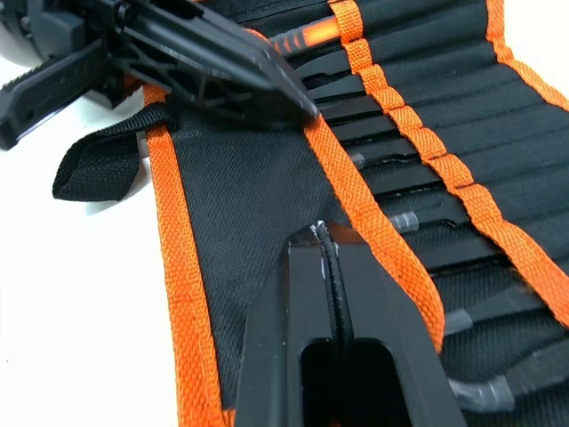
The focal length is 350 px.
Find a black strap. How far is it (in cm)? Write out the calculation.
Location: (100, 166)
Endpoints: (99, 130), (128, 189)
Apparent size = √((128 - 99)² + (189 - 130)²) = 66 px
Actual size ≈ 2.3 cm
Depth = focal length · actual size / apparent size = 350 · 2.3 / 66 = 12.2 cm
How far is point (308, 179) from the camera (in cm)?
11.9
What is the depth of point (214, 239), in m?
0.105
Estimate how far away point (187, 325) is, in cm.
8.9
